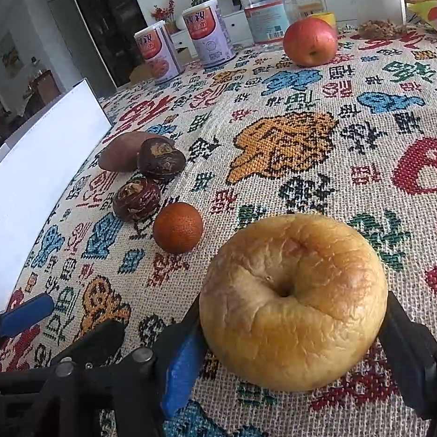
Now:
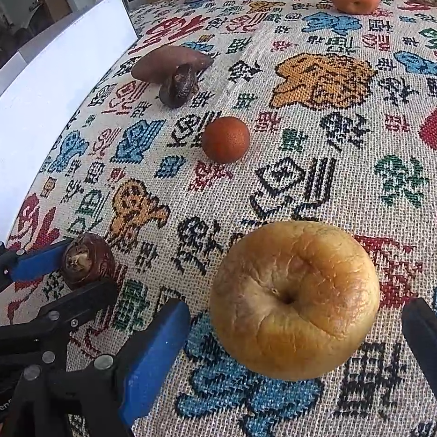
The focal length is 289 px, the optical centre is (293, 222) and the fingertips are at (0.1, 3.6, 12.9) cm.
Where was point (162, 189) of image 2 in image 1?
[124, 286]
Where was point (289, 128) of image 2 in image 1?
[245, 204]
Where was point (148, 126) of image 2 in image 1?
[114, 218]
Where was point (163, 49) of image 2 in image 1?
[125, 136]
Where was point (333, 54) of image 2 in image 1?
[293, 113]
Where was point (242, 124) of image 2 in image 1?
[191, 209]
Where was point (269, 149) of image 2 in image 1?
[225, 231]
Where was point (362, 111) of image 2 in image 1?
[325, 169]
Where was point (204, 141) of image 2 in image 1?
[155, 232]
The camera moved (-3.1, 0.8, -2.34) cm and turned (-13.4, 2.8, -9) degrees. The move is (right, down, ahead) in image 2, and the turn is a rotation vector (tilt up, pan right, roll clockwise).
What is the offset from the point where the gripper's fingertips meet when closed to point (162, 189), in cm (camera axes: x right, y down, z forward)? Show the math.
Match in image 1: (124, 286)
Lens distortion: too large to triangulate
Depth: about 18.4 cm
Right of the camera: about -9.1 cm
Down from the camera: about -2.3 cm
From the fingertips = (right, down, depth) - fingertips = (-9.1, -2.3, 18.4) - (0.1, 3.6, 12.9) = (-9.2, -5.9, 5.5) cm
Would the fingertips close on that exact spot? no
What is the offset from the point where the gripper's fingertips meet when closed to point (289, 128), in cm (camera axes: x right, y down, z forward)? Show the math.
Match in image 1: (245, 204)
Lens distortion: small
Without the rotation = (245, 204) rotated by (13.4, -2.8, 9) degrees = (237, 125)
Shift in x = 237 - 289 = -52 px
Pixels from centre = 237 - 293 = -56 px
Depth = (focal length * move right - pixels from centre * move ahead) / shift = (289 * (-3.1) - (-56) * (-2.34)) / (-52) = (-895.9 - 131.04) / (-52) = -1026.94 / (-52) = 19.7 cm
Right of the camera: about -0.3 cm
Down from the camera: about -6.7 cm
From the fingertips = (right, down, depth) - fingertips = (-0.3, -6.7, 19.7) - (0.1, 3.6, 12.9) = (-0.4, -10.3, 6.8) cm
Would the fingertips close on that exact spot? no
